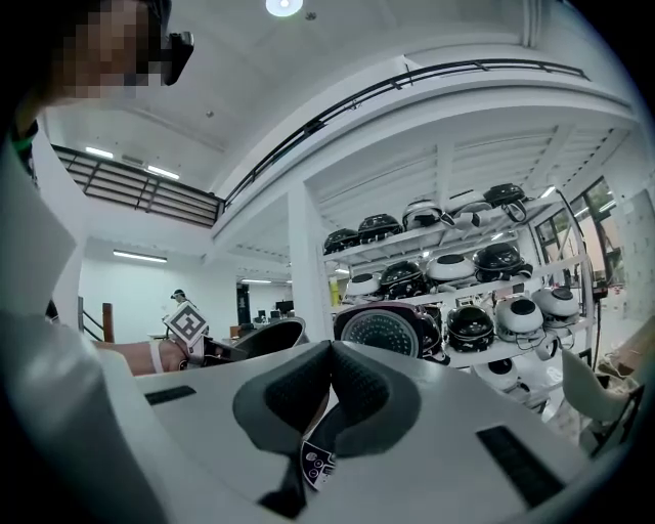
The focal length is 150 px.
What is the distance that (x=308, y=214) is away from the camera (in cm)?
137.9

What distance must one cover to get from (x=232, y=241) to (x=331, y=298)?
2238mm

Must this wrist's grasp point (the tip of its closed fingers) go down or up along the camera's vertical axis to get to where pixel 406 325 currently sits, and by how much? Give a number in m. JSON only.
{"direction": "down", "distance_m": 0.110}

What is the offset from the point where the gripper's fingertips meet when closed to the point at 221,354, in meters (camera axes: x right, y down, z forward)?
(-0.221, 0.127, 0.150)

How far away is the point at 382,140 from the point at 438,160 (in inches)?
39.54

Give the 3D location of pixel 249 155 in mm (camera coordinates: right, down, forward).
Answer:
(-2177, -3005, 3284)

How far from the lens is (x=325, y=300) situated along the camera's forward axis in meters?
1.249

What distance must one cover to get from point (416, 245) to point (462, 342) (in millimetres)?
855

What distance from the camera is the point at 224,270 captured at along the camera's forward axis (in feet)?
13.141

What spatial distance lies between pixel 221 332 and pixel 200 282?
1.444 m

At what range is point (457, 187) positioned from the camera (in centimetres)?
191.9

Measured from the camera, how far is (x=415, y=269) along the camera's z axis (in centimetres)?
99.7

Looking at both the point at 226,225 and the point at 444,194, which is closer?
the point at 444,194

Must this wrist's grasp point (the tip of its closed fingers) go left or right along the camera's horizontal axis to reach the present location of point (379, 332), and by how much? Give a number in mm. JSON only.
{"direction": "right", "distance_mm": 152}

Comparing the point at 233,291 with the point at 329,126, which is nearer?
the point at 329,126

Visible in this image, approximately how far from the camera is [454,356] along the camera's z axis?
75.6 centimetres

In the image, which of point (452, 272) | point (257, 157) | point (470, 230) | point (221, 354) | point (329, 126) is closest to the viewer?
point (221, 354)

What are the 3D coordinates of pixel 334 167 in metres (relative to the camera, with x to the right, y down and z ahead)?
(0.027, -0.926, 1.272)

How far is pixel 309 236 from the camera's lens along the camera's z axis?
1.317 metres

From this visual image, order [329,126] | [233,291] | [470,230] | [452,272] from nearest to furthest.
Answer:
[452,272] → [470,230] → [329,126] → [233,291]

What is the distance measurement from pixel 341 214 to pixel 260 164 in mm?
1769

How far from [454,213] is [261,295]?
22.884 feet

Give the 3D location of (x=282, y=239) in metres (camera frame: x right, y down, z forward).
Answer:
(-1.082, -0.629, 3.344)

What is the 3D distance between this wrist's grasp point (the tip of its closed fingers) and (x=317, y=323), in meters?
1.136

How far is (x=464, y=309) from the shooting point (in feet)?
2.992

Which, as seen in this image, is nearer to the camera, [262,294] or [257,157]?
[257,157]

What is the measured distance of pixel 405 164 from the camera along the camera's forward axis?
1.563 m
